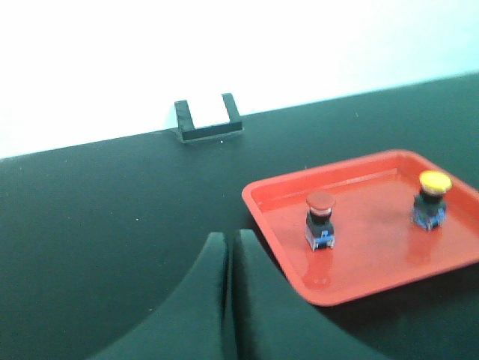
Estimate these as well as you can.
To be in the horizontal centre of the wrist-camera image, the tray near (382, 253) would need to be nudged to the left.
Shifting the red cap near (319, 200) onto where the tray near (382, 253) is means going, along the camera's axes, 8.5 cm to the right, 7.1 cm down and 1.1 cm forward.
